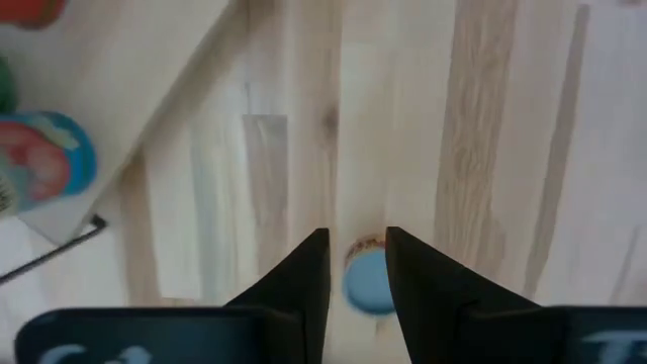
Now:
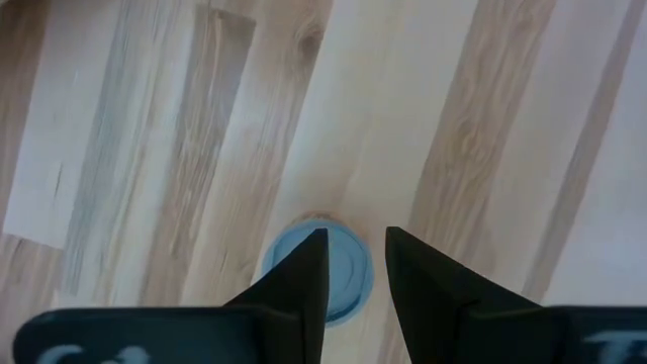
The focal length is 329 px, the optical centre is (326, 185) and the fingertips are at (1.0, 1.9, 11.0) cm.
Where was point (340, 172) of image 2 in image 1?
[376, 206]
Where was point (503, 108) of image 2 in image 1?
[488, 132]
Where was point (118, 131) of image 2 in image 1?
[214, 216]
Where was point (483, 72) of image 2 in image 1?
[466, 108]
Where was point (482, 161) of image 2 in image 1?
[480, 173]
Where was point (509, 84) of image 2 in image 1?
[488, 113]
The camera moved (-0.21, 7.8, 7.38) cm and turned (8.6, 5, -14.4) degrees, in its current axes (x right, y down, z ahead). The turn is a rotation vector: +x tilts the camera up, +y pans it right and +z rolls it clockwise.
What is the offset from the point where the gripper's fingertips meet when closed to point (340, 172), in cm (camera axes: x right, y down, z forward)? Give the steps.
Same point in image 1: (376, 206)
Lens distortion: small
With the camera's turn undone = (376, 206) rotated by (-8.6, -5, 14.4) degrees = (335, 264)
Disparity in y = 264 - 172 = 92 px
Pixels from centre = 264 - 185 = 79 px
Depth = (focal length * move down - pixels from centre * move ahead) / disparity = (329 * 7.8 - 79 * 7.38) / 92 = (2566.2 - 583.02) / 92 = 1983.18 / 92 = 21.6 cm
Right of the camera = (x - centre x) * depth / focal length = (340 - 326) * 21.6 / 329 = 0.9 cm
Down from the camera = (y - centre y) * depth / focal length = (172 - 185) * 21.6 / 329 = -0.9 cm
From the fingertips = (right, down, depth) - fingertips = (0.9, -0.9, 21.6) - (1.0, 1.9, 11.0) = (-0.1, -2.8, 10.6) cm
Between the fingers? no
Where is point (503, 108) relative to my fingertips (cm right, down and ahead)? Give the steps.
Same point in image 1: (488, 132)
Lens distortion: small
With the camera's turn undone = (488, 132) rotated by (-8.6, -5, 14.4) degrees = (455, 219)
Disparity in y = 219 - 108 = 111 px
Pixels from centre = 219 - 185 = 34 px
Depth = (focal length * move down - pixels from centre * move ahead) / disparity = (329 * 7.8 - 34 * 7.38) / 111 = (2566.2 - 250.92) / 111 = 2315.28 / 111 = 20.9 cm
Right of the camera ≈ 11.4 cm
Down from the camera ≈ -4.9 cm
From the fingertips = (right, down, depth) - fingertips = (11.4, -4.9, 20.9) - (1.0, 1.9, 11.0) = (10.4, -6.8, 9.9) cm
Between the fingers? no
